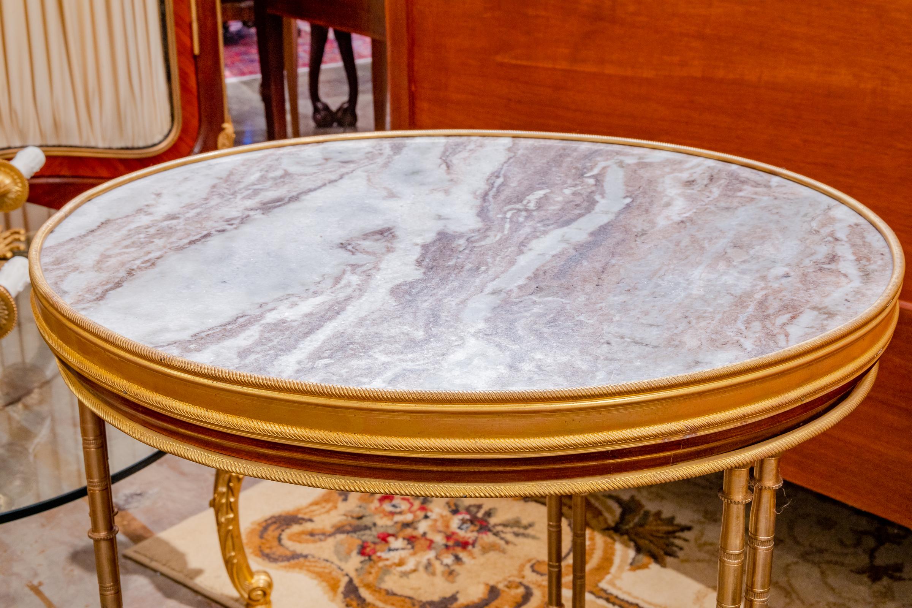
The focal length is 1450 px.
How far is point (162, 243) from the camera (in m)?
1.438
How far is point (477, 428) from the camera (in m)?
1.113
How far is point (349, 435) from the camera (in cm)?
112.5
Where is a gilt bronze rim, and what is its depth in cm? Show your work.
Location: (464, 411)
Edges: (75, 373), (879, 353)
Size in pixels = sqrt((879 - 75)**2 + (373 - 353)**2) = 804 px
Real size ~ 62.9 cm
Distance from the camera = focal length * real size / size in pixels = 1450 * 62.9 / 804 = 113.4 cm
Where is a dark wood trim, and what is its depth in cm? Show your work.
Location: (466, 465)
Edges: (67, 366), (827, 410)
Size in pixels = sqrt((827 - 67)**2 + (410 - 366)**2) = 761 px
Real size ~ 61.0 cm
Distance from the camera = focal length * real size / size in pixels = 1450 * 61.0 / 761 = 116.2 cm
